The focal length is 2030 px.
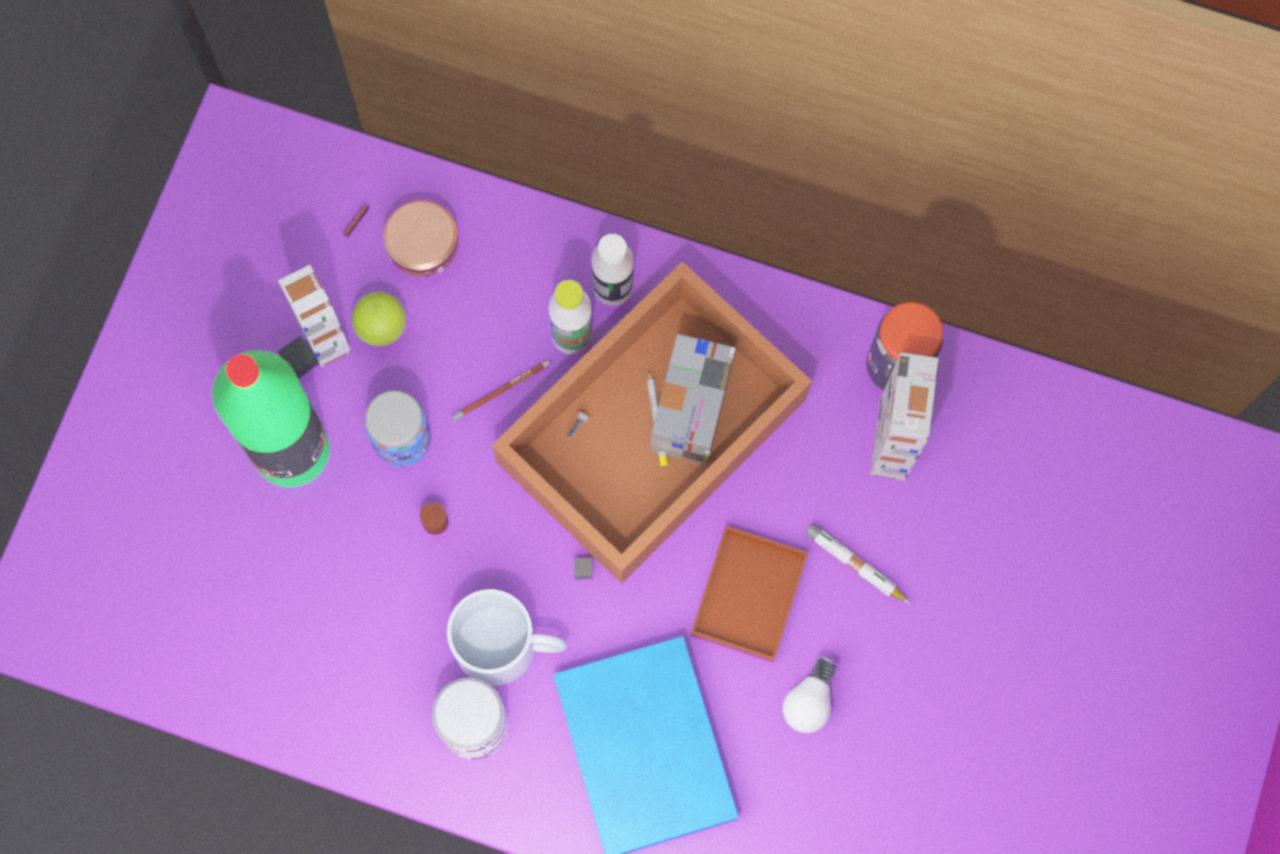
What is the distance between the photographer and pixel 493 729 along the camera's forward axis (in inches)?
82.85

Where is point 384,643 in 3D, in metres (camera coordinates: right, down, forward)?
(-0.282, 0.239, 2.238)

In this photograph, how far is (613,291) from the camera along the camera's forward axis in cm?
229.7

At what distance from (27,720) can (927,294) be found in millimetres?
1469

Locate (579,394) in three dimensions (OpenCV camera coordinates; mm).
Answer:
(-69, -37, 2307)

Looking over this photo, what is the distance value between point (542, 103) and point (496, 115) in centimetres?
12.2

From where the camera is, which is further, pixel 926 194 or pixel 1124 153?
pixel 926 194

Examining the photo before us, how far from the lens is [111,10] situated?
3259mm

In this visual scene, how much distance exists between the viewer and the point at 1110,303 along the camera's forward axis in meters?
2.85

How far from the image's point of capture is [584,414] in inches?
90.23

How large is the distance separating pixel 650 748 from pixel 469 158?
128.4cm

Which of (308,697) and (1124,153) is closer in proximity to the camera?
(308,697)

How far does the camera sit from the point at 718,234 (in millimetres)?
3111

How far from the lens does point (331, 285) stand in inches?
92.46

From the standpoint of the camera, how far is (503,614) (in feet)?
7.36

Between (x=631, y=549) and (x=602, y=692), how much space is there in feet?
0.52
